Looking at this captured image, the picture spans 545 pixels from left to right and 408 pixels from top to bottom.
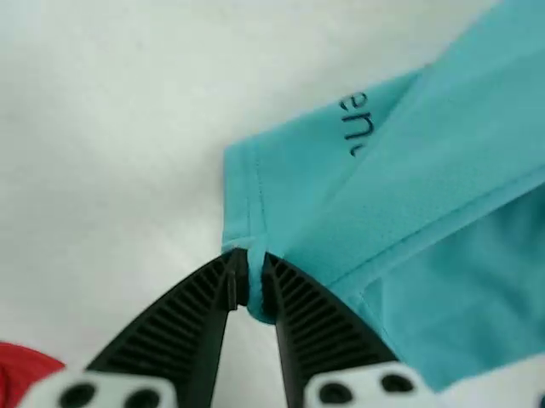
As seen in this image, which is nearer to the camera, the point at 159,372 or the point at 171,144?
the point at 159,372

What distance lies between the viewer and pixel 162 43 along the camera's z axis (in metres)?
0.20

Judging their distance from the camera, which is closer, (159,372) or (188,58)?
(159,372)

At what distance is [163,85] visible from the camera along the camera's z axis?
0.674 feet

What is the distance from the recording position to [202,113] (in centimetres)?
20.6

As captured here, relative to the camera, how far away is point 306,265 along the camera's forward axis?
141 millimetres

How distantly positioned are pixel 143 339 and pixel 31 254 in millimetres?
194

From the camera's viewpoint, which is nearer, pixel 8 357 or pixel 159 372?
pixel 159 372

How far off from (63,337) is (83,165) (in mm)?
117

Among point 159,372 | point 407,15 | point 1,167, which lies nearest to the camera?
point 159,372

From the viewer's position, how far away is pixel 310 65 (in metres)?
0.19

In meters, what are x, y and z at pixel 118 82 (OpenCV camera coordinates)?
(-0.083, -0.066, 0.208)

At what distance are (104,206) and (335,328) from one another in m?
0.18

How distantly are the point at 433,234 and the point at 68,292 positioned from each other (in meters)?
0.22

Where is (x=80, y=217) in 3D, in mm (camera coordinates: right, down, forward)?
(-114, 8, 229)

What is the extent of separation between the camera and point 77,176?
0.22 meters

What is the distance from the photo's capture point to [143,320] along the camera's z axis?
93 millimetres

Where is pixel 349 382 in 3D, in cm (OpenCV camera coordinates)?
(1.5, 3.4, 7.4)

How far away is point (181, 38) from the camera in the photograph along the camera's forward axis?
0.654 ft

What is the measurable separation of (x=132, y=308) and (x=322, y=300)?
0.575 feet

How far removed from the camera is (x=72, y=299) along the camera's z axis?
24.3 centimetres

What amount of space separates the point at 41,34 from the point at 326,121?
162 mm

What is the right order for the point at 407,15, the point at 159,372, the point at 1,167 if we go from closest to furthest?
the point at 159,372 → the point at 407,15 → the point at 1,167
